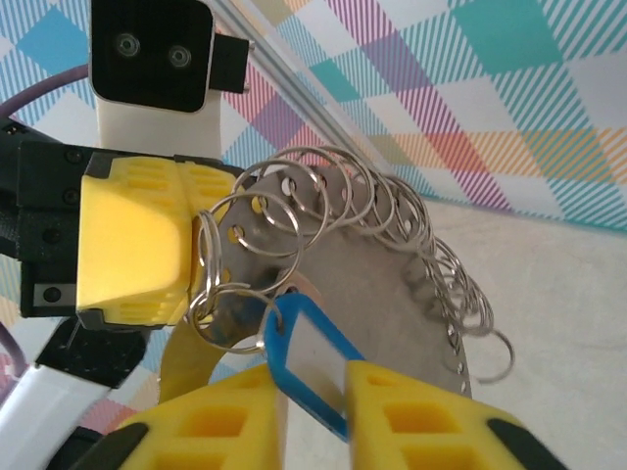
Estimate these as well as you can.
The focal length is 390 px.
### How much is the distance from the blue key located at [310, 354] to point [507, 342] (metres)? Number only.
0.479

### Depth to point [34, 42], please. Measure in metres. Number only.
0.604

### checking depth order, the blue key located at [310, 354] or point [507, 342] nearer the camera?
blue key located at [310, 354]

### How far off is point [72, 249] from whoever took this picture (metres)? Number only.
0.145

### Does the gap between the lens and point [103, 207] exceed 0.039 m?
Yes.

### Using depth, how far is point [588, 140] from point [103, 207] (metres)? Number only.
0.493

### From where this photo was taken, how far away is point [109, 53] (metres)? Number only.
0.138

